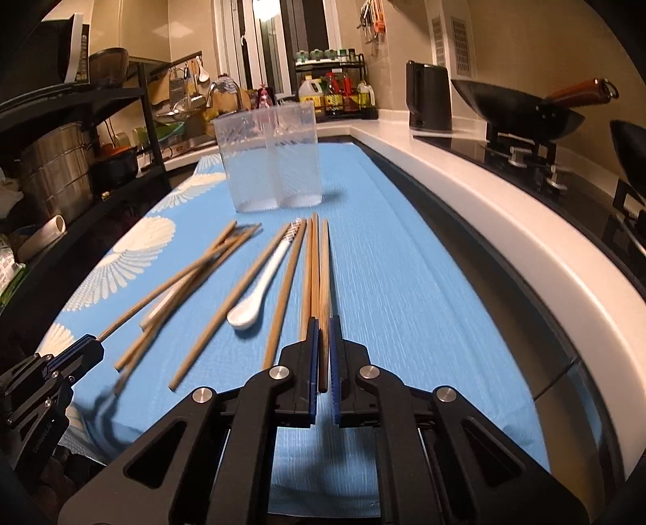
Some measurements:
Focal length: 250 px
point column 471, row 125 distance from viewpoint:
32.1 inches
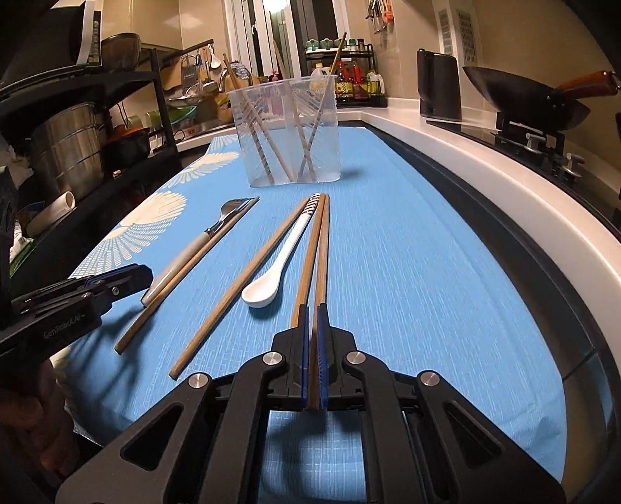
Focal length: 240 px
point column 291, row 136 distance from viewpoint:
11.8 inches
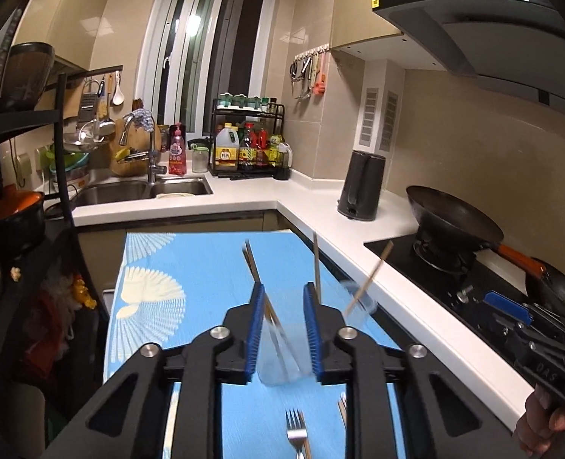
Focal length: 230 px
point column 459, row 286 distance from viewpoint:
18.4 inches
